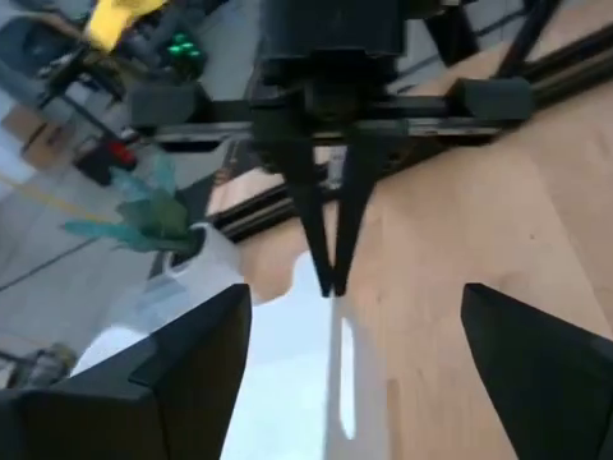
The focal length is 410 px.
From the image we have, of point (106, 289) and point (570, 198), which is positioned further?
point (106, 289)

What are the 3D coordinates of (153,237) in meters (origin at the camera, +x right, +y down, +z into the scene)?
(-0.209, 0.010, 0.573)

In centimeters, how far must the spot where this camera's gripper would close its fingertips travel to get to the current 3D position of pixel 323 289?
8.9

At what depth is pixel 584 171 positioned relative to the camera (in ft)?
1.32

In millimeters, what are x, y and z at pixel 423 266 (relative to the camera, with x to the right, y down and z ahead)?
(130, 40, 455)

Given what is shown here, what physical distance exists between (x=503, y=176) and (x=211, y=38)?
199.58 inches

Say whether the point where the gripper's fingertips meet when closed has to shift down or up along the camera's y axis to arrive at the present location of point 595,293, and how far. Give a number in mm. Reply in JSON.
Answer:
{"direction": "down", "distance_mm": 33}

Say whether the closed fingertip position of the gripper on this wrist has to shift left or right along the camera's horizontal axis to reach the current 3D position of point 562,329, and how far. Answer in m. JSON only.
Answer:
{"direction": "right", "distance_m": 0.035}

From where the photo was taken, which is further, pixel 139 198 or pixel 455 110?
pixel 139 198

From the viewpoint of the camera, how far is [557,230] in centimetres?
38.6

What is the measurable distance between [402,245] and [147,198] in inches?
12.79

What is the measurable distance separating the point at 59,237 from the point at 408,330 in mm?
4171

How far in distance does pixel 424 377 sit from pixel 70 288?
340.7 cm

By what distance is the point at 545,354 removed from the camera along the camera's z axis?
7.1 centimetres

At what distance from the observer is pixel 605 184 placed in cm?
38.3

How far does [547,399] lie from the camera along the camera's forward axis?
0.232 feet

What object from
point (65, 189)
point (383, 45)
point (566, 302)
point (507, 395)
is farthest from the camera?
point (65, 189)

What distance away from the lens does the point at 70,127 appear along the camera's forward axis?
484.2 centimetres

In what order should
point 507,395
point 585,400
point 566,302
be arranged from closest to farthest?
point 585,400 < point 507,395 < point 566,302

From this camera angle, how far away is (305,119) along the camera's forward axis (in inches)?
7.40

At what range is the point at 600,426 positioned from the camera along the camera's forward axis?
0.06m

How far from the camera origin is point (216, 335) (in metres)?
0.08

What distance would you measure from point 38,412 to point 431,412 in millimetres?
379

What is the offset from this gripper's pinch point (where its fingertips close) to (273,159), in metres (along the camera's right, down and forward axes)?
(-0.028, -0.051, 0.074)

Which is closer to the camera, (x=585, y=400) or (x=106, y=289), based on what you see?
(x=585, y=400)

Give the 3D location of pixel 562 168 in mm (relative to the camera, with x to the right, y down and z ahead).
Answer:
(267, -65, 420)

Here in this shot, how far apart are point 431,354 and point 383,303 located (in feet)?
0.28
